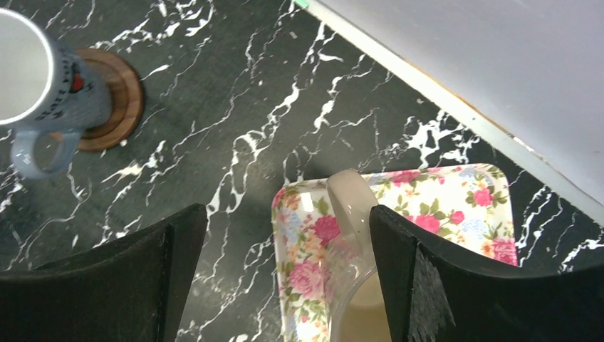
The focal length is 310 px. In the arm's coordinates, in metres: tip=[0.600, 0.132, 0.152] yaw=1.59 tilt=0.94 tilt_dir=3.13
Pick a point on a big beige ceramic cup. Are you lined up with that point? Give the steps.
Big beige ceramic cup: pixel (351, 194)
Going straight down, the gripper lands at: (285, 202)
Offset right in the picture ≈ 0.034 m
Offset up in the picture ≈ 0.007 m
Picture right, in the arm's axes = (cos(yaw), sin(yaw)) = (cos(1.59), sin(1.59)) = (-0.019, 1.000)
Picture up, in the arm's axes = (-sin(yaw), cos(yaw)) = (-1.000, -0.019)
Move = offset right × picture right + offset up × picture up = 0.034 × (-0.019, 1.000) + 0.007 × (-1.000, -0.019) = (-0.008, 0.034) m
Goal = tip + move = (0.600, 0.132) + (-0.008, 0.034) = (0.592, 0.166) m
Length of the move = √((-0.008)² + 0.034²) = 0.035 m
Lined up (within 0.02 m)? 0.035 ≥ 0.02, so no
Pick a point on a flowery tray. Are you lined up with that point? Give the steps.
Flowery tray: pixel (451, 199)
Going straight down, the gripper lands at: (285, 202)
Offset right in the picture ≈ 0.154 m
Offset up in the picture ≈ 0.001 m
Picture right, in the arm's axes = (cos(yaw), sin(yaw)) = (cos(1.59), sin(1.59)) = (-0.019, 1.000)
Picture up, in the arm's axes = (-sin(yaw), cos(yaw)) = (-1.000, -0.019)
Move = offset right × picture right + offset up × picture up = 0.154 × (-0.019, 1.000) + 0.001 × (-1.000, -0.019) = (-0.004, 0.154) m
Goal = tip + move = (0.600, 0.132) + (-0.004, 0.154) = (0.596, 0.286) m
Length of the move = √((-0.004)² + 0.154²) = 0.154 m
Lined up (within 0.02 m)? 0.154 ≥ 0.02, so no
